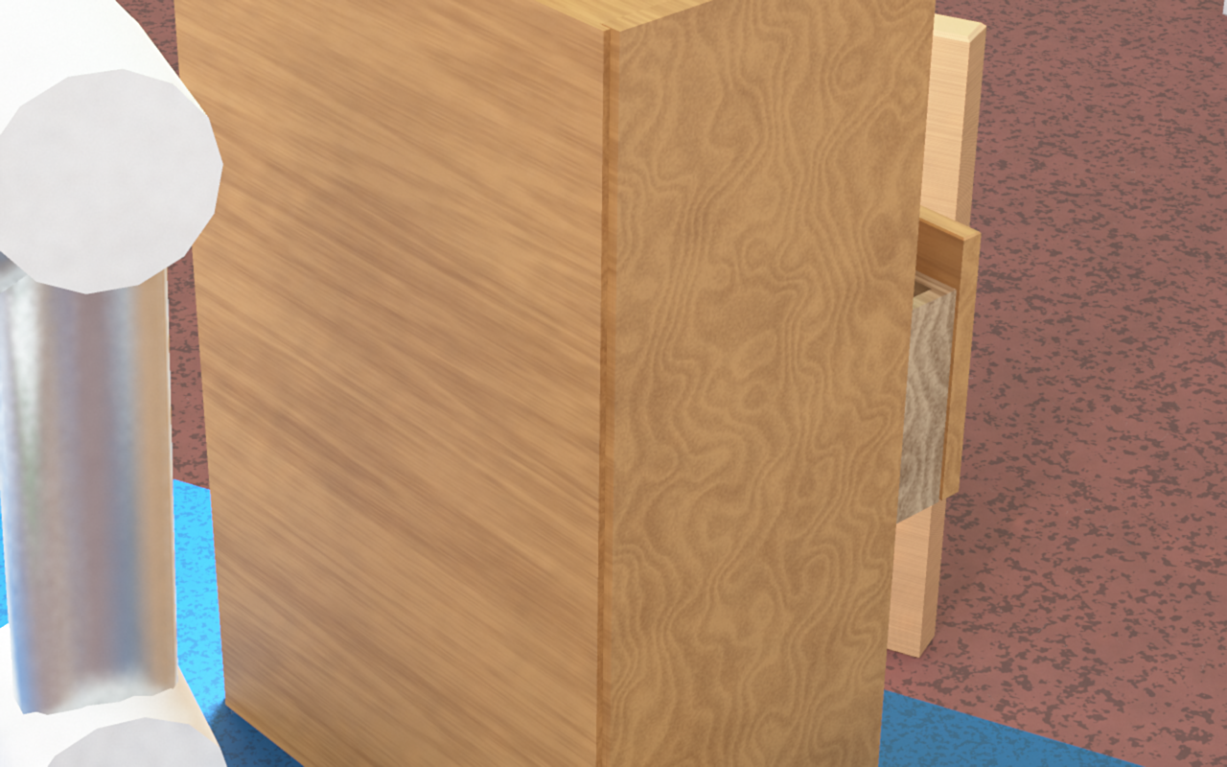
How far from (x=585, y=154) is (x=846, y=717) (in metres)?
0.377

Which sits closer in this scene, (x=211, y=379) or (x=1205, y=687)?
(x=211, y=379)

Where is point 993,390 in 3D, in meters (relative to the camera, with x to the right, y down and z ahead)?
(0.444, 0.008, 3.199)

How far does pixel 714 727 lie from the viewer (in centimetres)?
124.8

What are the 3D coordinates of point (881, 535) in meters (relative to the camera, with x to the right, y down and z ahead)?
(0.125, 0.071, 1.280)

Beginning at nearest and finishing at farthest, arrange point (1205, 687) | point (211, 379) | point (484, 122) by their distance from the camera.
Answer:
point (484, 122) → point (211, 379) → point (1205, 687)

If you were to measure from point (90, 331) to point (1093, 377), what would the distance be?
7.426 ft

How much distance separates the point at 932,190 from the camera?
97.69 inches

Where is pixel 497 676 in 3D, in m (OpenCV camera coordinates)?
(-0.053, 0.133, 1.244)

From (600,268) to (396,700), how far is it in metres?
0.326

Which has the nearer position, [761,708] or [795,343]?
[795,343]

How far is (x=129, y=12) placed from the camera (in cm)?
416.5

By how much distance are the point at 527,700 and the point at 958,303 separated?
273 mm

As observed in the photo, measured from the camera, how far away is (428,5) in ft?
3.651

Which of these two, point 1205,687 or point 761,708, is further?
point 1205,687

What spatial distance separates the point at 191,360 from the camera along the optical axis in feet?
10.622

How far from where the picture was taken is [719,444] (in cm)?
117.0

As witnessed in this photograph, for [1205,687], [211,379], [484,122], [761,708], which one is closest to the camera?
[484,122]

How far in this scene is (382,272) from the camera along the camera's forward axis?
1.205 m

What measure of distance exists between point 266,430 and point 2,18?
0.304 m

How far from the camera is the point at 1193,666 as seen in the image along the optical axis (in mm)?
2726

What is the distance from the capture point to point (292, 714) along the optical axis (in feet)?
4.620

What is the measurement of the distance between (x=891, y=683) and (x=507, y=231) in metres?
1.645
